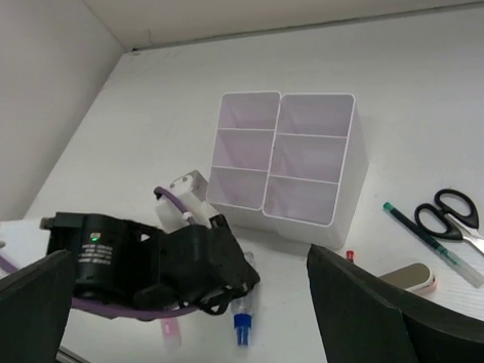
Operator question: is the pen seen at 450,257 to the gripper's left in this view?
No

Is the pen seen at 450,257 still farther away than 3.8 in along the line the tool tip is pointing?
Yes

